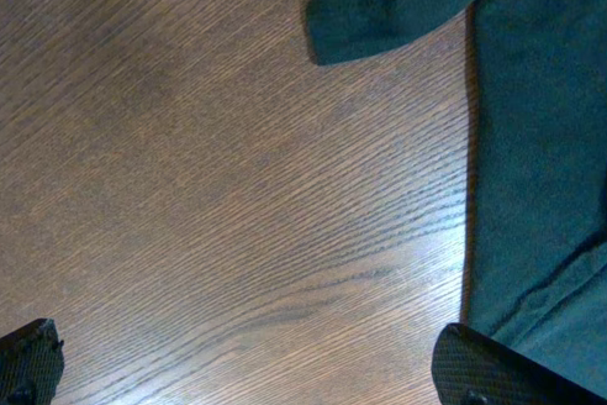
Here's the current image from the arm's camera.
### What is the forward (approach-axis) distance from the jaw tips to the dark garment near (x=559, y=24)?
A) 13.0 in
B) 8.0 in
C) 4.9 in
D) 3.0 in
C) 4.9 in

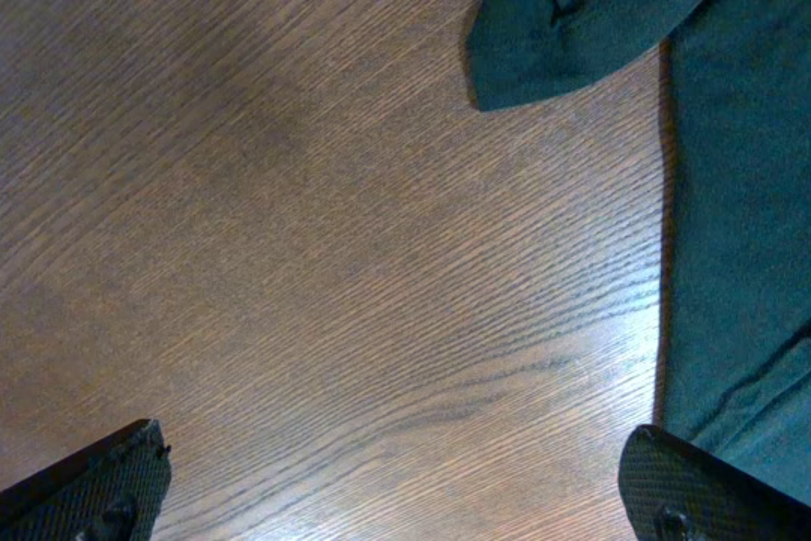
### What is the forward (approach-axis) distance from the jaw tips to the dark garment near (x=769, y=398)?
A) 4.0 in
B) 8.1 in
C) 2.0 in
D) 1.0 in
A) 4.0 in

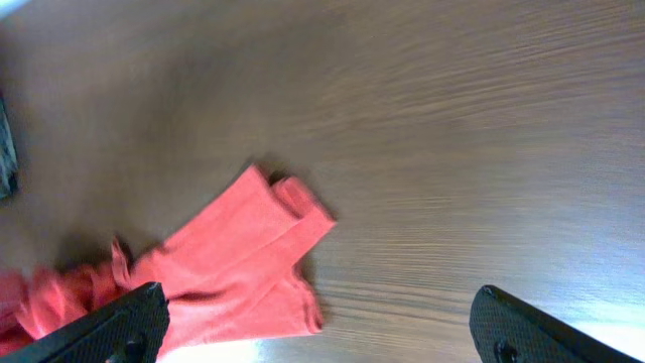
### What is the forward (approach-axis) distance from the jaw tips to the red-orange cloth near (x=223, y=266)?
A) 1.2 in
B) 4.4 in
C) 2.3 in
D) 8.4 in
D) 8.4 in

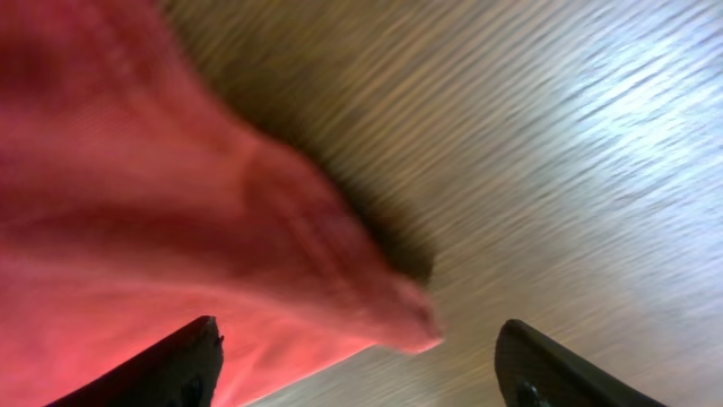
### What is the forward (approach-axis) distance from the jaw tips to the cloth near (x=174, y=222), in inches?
0.8 in

